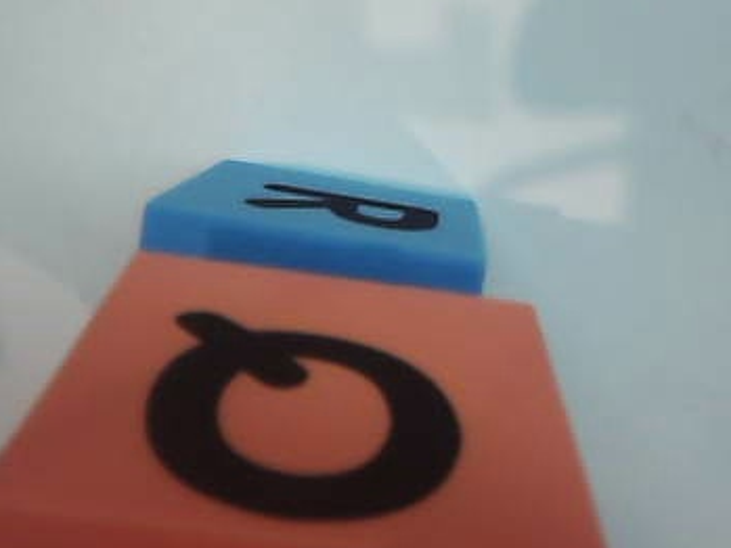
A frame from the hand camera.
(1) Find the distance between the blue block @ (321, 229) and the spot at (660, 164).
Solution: 7.2 centimetres
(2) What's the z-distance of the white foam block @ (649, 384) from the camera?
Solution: white foam block not visible
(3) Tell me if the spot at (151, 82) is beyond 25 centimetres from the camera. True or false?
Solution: false
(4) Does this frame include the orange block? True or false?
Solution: true
